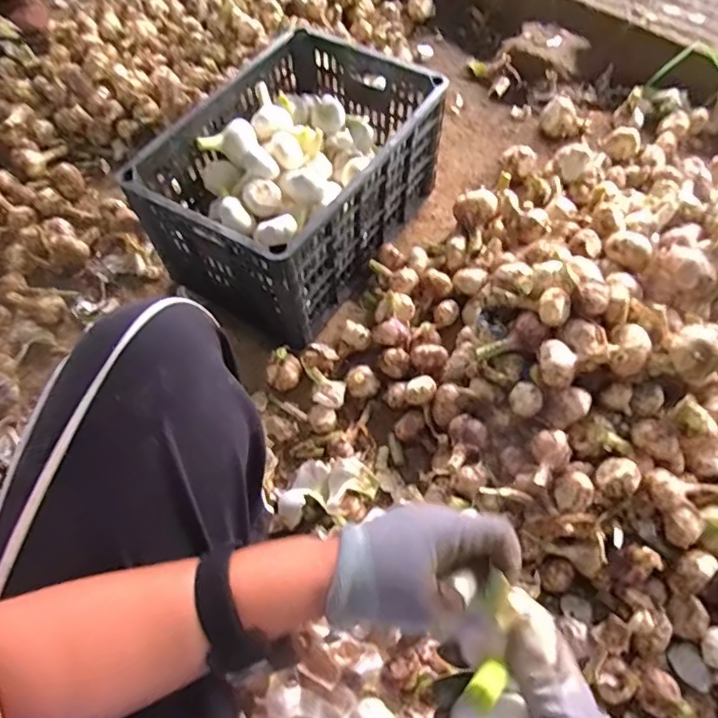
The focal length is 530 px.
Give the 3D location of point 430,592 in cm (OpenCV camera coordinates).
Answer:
(4.3, 13.9, 31.6)

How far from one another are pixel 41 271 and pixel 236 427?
754mm

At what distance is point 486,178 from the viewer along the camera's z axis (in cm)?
104.1

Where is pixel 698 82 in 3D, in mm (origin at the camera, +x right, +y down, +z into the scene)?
(697, -569, 1085)

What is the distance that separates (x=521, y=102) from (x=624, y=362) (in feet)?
2.435

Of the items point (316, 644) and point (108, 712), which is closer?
point (108, 712)

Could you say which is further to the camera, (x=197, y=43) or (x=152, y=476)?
(x=197, y=43)

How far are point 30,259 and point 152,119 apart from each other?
14.67 inches

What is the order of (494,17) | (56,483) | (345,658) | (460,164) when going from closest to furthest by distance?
1. (56,483)
2. (345,658)
3. (460,164)
4. (494,17)

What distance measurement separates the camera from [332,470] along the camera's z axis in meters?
0.730

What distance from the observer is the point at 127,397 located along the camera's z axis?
1.202ft

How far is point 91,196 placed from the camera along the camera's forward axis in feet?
3.446

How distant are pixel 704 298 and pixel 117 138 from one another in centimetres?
108.8

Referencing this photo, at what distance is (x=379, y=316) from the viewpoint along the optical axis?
840 millimetres

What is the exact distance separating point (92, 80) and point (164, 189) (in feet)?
1.504

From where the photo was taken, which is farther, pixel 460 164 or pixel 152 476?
pixel 460 164

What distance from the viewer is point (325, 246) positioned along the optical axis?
2.462 feet

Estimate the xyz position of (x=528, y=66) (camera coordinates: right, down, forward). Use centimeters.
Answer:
(36.5, -63.1, 113.7)

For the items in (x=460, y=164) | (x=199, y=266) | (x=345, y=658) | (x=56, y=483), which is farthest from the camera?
(x=460, y=164)

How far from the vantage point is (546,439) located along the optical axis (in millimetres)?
658

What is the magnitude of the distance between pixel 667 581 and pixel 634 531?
0.070 m

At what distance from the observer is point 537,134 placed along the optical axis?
1111 millimetres

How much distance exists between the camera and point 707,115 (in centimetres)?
108.7
